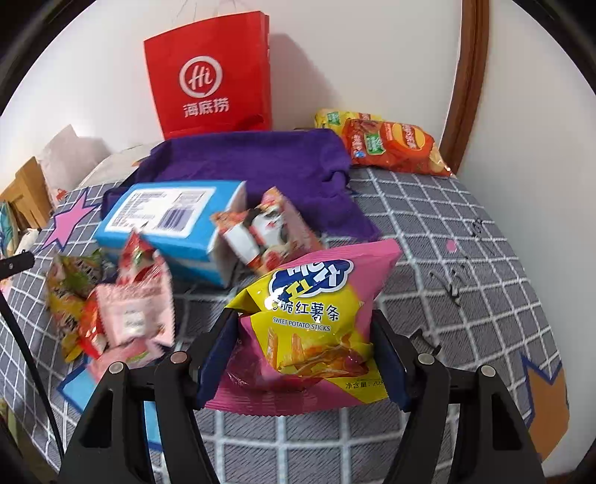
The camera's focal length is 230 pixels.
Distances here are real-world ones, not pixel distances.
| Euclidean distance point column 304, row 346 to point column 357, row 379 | 3 centimeters |
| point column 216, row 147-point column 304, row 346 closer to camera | Point column 304, row 346 |
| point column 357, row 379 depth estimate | 9 centimeters |
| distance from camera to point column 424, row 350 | 16 centimeters |
